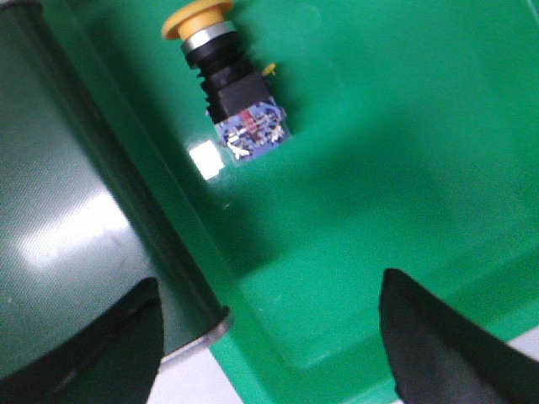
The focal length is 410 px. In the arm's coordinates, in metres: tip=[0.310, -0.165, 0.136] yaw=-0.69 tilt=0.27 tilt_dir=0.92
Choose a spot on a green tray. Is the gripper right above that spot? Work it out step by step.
Green tray: at (407, 168)
Where the gripper would land: (277, 227)
Offset right in the picture ≈ 0.076 m
Offset up in the picture ≈ 0.033 m
Picture right, in the arm's axes = (cos(yaw), sin(yaw)) = (cos(-0.69), sin(-0.69)) = (0.771, -0.637)
Picture up, in the arm's axes = (-sin(yaw), cos(yaw)) = (0.637, 0.771)
Move = offset right * picture right + offset up * picture up = 0.076 * (0.771, -0.637) + 0.033 * (0.637, 0.771) = (0.080, -0.023) m
Goal = tip + move = (0.310, -0.165) + (0.080, -0.023) = (0.390, -0.188) m
Length of the move = sqrt(0.080^2 + (-0.023)^2) = 0.083 m
Lined up (within 0.02 m)? 0.083 >= 0.02, so no
